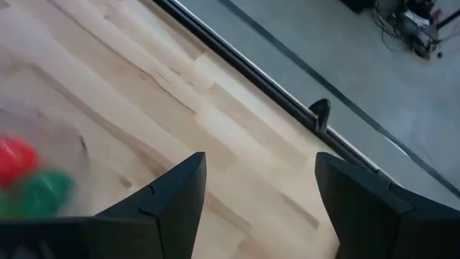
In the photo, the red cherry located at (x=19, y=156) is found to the left of the gripper.
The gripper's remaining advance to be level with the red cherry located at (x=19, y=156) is 0.143 m.
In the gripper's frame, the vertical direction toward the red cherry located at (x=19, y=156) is down.
